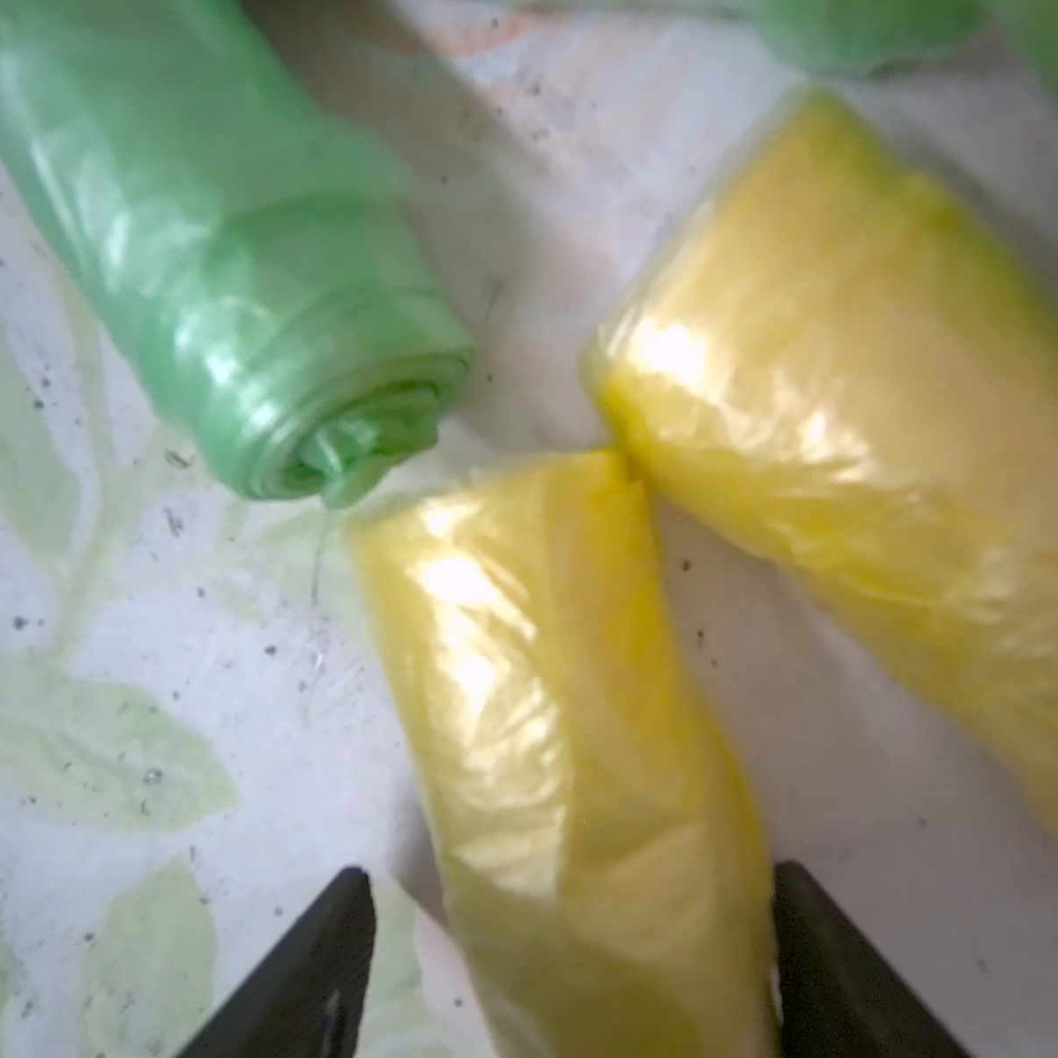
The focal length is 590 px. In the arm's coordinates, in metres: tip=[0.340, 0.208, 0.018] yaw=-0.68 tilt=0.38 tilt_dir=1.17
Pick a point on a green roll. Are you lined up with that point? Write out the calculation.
Green roll: at (216, 207)
Spot straight below the gripper: (575, 871)
Offset right in the image ~ -0.034 m
Offset up in the image ~ 0.087 m
Image right, in the arm's axes = (cos(yaw), sin(yaw)) = (cos(-0.68), sin(-0.68)) = (0.778, -0.629)
Image up, in the arm's axes = (-sin(yaw), cos(yaw)) = (0.629, 0.778)
Move = offset right * image right + offset up * image up = -0.034 * (0.778, -0.629) + 0.087 * (0.629, 0.778) = (0.028, 0.089) m
Goal = tip + move = (0.340, 0.208) + (0.028, 0.089) = (0.368, 0.297) m
Distance to move = sqrt(0.028**2 + 0.089**2) = 0.093 m
Lined up (within 0.02 m)? 0.093 >= 0.02, so no
